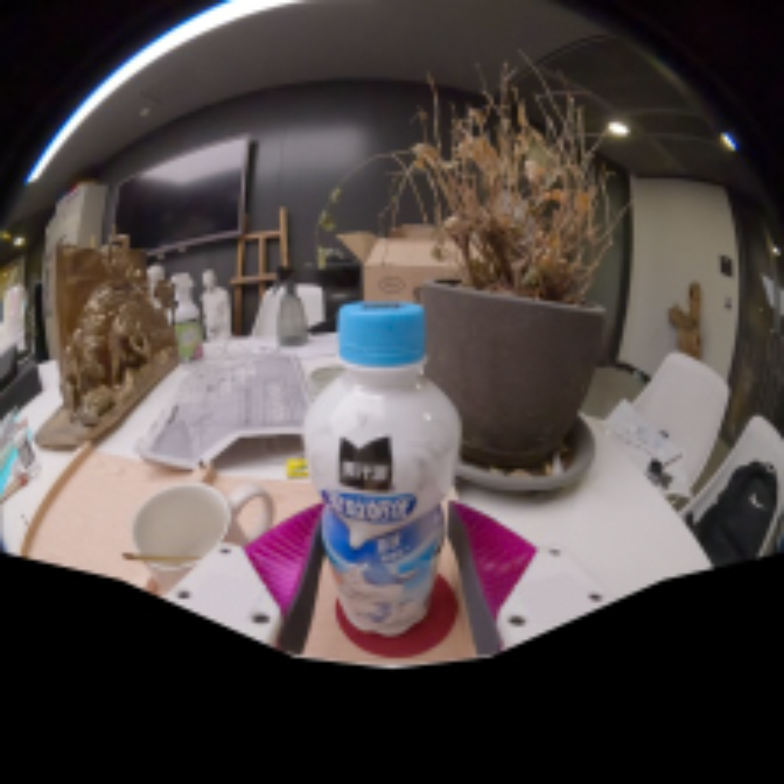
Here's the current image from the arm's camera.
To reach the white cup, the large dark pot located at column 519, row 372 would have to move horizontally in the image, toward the left.
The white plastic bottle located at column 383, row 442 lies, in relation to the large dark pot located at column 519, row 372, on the left side of it in the image.
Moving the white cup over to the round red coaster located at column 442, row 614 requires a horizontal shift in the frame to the right.
